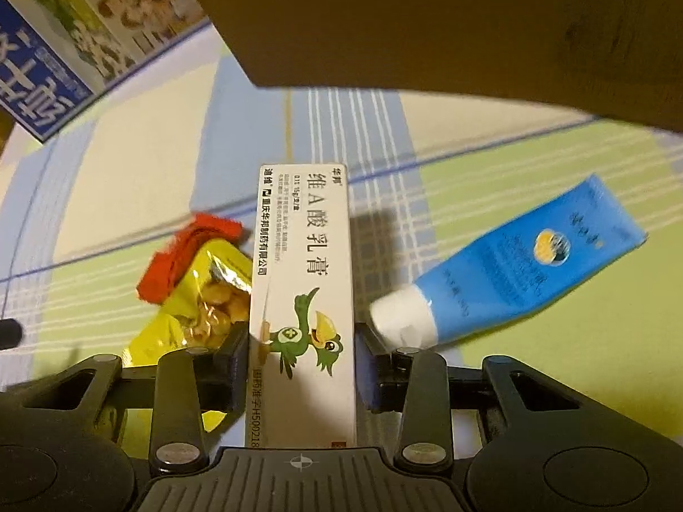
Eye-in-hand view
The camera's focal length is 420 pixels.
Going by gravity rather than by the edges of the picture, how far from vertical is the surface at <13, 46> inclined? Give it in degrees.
roughly 2°
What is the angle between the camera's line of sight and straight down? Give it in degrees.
roughly 30°
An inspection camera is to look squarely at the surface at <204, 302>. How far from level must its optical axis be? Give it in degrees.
roughly 79°
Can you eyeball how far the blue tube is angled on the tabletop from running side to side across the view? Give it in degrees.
roughly 24°
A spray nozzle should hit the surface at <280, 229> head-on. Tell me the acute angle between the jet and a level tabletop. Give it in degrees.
roughly 72°
